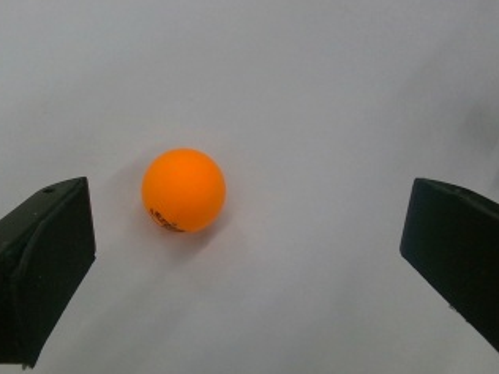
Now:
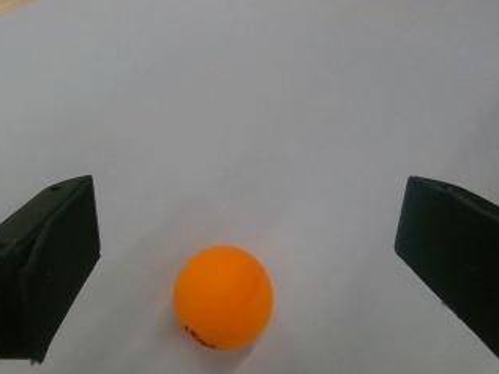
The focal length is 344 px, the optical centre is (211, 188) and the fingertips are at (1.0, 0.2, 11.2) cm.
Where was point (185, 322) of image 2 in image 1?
[151, 206]
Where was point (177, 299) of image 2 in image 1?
[145, 185]
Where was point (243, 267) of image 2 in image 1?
[203, 166]
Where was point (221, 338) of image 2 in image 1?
[181, 216]
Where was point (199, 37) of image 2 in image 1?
out of view
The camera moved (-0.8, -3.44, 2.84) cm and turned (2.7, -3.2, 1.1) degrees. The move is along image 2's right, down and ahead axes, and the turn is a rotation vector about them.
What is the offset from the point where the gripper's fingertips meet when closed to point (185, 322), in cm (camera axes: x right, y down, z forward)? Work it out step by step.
In image 1: (151, 206)
Lens distortion: small
With the camera's turn undone = (151, 206) rotated by (-2.7, 3.2, -1.1) degrees = (171, 223)
Parallax in y = 223 - 322 = -99 px
Pixels from centre = 223 - 188 = 35 px
Depth = (focal length * move down - pixels from centre * move ahead) / parallax = (344 * (-3.44) - 35 * 2.84) / (-99) = (-1183.36 - 99.4) / (-99) = -1282.76 / (-99) = 13.0 cm
Right of the camera = (x - centre x) * depth / focal length = (185 - 211) * 13.0 / 344 = -1.0 cm
Down from the camera = (y - centre y) * depth / focal length = (322 - 188) * 13.0 / 344 = 5.1 cm
Offset = (right, down, depth) - fingertips = (-1.0, 5.1, 13.0) - (1.0, 0.2, 11.2) = (-2.0, 4.9, 1.8) cm
Between the fingers? no
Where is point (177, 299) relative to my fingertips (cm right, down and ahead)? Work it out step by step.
In image 1: (145, 185)
Lens distortion: small
With the camera's turn undone = (145, 185) rotated by (-2.7, 3.2, -1.1) degrees = (165, 202)
Parallax in y = 202 - 299 = -97 px
Pixels from centre = 202 - 188 = 14 px
Depth = (focal length * move down - pixels from centre * move ahead) / parallax = (344 * (-3.44) - 14 * 2.84) / (-97) = (-1183.36 - 39.76) / (-97) = -1223.12 / (-97) = 12.6 cm
Right of the camera = (x - centre x) * depth / focal length = (177 - 211) * 12.6 / 344 = -1.2 cm
Down from the camera = (y - centre y) * depth / focal length = (299 - 188) * 12.6 / 344 = 4.1 cm
Offset = (right, down, depth) - fingertips = (-1.2, 4.1, 12.6) - (1.0, 0.2, 11.2) = (-2.2, 3.9, 1.4) cm
Between the fingers? no
